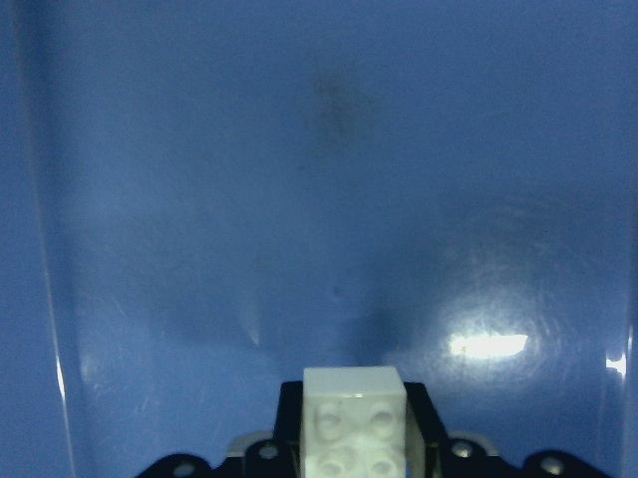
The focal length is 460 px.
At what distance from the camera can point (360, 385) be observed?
5.24 inches

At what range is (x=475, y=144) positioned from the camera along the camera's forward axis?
0.164m

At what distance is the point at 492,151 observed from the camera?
6.48 inches

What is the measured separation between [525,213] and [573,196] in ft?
0.059

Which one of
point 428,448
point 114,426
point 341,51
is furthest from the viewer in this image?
point 114,426

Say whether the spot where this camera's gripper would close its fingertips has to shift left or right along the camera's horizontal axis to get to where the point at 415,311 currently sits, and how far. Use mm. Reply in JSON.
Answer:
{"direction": "right", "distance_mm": 23}

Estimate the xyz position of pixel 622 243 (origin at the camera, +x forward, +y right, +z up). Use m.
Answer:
(0.168, 0.110, -0.001)

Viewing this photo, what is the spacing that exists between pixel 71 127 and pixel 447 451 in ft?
0.527

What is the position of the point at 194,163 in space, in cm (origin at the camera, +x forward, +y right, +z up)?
(16.7, -4.6, 2.8)

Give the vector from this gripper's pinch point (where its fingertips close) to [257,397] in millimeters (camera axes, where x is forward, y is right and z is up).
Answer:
(19, -37, -3)

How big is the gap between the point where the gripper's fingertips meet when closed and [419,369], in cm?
3.1

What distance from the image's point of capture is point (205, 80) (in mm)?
163

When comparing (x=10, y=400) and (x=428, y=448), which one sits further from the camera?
(x=10, y=400)

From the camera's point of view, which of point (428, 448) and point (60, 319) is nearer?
point (428, 448)

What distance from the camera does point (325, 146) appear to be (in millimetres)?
165

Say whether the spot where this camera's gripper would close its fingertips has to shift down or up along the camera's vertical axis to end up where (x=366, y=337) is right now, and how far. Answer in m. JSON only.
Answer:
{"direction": "up", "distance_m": 0.021}

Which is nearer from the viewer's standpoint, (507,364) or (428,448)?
(428,448)

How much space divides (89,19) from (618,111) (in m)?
0.188

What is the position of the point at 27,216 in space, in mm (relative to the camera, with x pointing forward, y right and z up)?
(167, -106, 9)

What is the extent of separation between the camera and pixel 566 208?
167 millimetres

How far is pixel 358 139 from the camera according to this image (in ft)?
0.541

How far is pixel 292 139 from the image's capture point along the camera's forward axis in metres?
0.165

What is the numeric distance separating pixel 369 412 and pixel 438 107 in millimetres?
105

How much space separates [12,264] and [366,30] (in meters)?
0.148

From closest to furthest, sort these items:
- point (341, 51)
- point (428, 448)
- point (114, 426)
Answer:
point (428, 448) → point (341, 51) → point (114, 426)

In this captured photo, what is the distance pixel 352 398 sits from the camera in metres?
0.128
